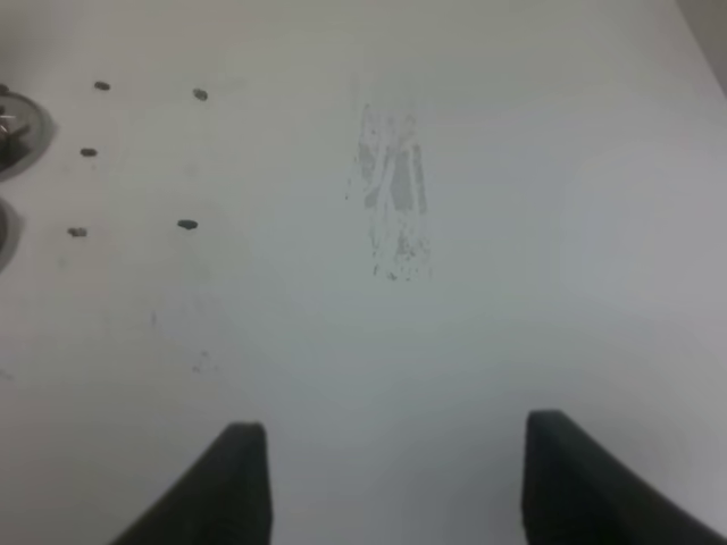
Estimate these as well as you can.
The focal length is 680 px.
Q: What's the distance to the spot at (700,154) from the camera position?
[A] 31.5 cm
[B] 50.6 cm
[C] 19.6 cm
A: [B] 50.6 cm
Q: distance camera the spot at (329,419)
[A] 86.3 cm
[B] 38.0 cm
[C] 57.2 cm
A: [B] 38.0 cm
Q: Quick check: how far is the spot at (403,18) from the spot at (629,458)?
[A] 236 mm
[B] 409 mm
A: [B] 409 mm
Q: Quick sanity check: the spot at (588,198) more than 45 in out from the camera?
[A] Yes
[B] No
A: [B] No
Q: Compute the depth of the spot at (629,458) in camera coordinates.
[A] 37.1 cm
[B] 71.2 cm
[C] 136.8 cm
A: [A] 37.1 cm
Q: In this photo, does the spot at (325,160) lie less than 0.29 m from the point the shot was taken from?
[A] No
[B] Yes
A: [A] No
